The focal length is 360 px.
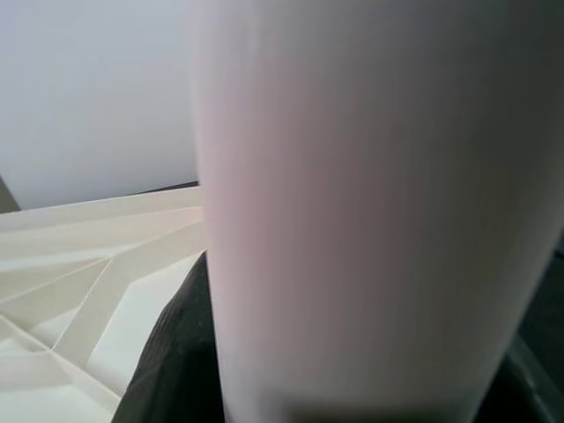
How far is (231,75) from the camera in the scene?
0.156 ft

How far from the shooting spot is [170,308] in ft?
0.215

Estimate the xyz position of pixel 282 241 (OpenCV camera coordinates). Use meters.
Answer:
(0.000, 0.005, 0.053)

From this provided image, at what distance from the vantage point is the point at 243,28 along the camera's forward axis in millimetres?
44

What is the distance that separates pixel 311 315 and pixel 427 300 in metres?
0.018

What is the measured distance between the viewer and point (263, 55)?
0.147 ft

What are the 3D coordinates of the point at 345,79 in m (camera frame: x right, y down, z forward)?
(0.008, -0.016, 0.044)

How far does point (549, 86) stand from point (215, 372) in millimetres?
64

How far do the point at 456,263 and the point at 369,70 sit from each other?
0.031m

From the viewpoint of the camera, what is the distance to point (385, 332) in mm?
57

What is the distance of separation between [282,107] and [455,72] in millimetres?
21

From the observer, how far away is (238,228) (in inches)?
2.19

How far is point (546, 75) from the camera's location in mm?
43

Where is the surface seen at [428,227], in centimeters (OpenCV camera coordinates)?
(2.1, 0.3, 5.0)

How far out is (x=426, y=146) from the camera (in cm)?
4.5

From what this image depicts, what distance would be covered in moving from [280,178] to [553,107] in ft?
0.119

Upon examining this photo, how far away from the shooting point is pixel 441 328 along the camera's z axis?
0.057 meters
